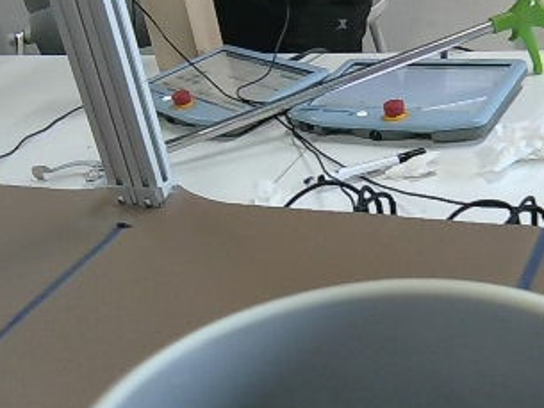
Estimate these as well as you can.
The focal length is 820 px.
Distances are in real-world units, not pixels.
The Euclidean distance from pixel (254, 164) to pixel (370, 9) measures 814 millimeters.
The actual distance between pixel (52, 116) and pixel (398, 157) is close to 693 millimeters.
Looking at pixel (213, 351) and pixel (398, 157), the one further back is pixel (398, 157).
